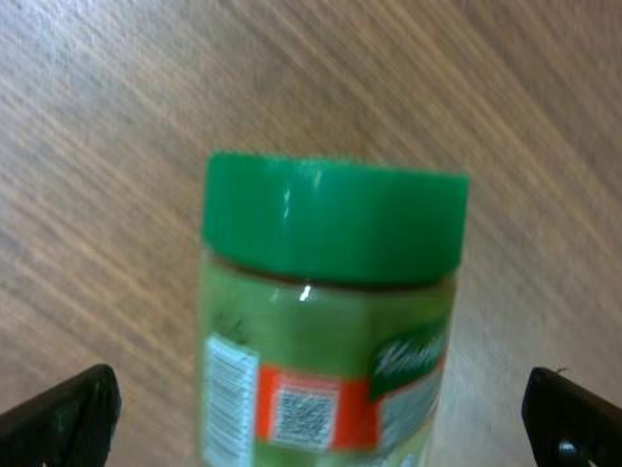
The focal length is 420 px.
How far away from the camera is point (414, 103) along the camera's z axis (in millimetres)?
141

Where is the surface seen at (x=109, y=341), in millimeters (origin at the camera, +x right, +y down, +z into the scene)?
(-69, 37, 144)

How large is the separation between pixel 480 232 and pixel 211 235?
9.6cm

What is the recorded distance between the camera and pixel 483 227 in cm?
15.3

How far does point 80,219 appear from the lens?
0.446 ft

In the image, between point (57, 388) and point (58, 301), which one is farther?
point (58, 301)

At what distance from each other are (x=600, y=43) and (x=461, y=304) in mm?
106

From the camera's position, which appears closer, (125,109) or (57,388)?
(57,388)

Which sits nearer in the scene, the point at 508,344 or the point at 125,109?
the point at 125,109

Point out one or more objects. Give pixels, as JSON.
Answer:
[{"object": "green-lidded jar", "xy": [325, 311]}]

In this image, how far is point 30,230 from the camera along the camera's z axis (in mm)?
135

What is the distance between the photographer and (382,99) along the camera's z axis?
14.0cm

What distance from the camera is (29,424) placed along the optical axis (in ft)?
0.23

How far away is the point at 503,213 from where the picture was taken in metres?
0.15

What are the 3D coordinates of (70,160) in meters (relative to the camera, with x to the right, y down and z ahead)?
(-0.075, -0.023, 0.132)

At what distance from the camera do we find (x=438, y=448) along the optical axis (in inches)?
6.64

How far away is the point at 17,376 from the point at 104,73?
10.4cm

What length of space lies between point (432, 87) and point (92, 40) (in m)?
0.11
